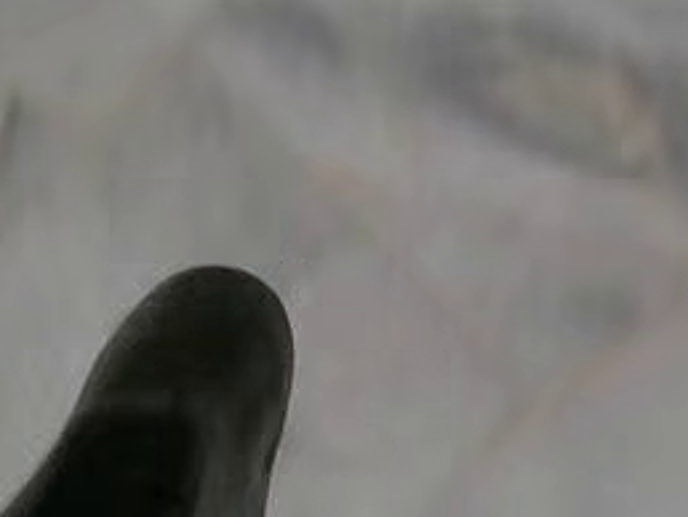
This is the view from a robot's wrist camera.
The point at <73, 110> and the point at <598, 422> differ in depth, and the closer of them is the point at <598, 422>.
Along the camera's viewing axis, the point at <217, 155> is 68.0 centimetres out.
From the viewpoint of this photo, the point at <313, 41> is 66.6 centimetres away.
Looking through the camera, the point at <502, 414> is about 63.3 centimetres away.
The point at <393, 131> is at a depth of 65.2 centimetres.
